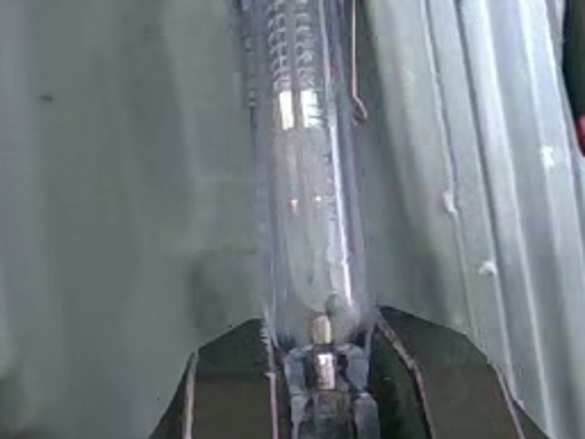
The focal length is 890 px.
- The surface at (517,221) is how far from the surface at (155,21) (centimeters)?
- About 5.5 cm.
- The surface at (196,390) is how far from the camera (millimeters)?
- 78 mm.
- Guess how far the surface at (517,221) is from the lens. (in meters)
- It's about 0.103 m away.
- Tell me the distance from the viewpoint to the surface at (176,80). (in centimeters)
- The depth is 12.0 cm.
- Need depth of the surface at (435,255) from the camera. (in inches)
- 4.1 in or so.
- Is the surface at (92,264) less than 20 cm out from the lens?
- yes
